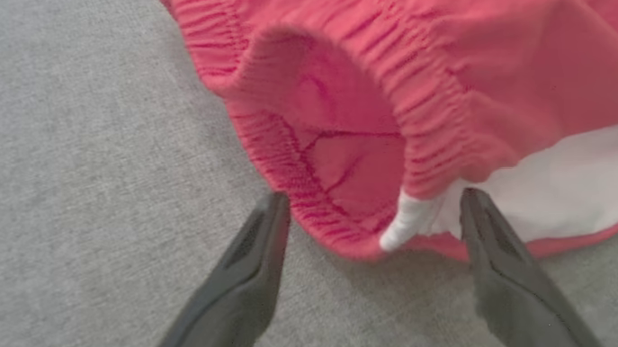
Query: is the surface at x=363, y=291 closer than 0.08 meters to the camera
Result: No
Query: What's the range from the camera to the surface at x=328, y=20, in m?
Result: 0.094
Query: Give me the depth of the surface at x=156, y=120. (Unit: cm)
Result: 17.0
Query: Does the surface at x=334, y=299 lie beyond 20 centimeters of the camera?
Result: No
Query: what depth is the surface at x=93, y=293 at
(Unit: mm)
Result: 133
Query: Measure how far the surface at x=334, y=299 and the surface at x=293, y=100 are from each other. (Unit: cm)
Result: 6.0
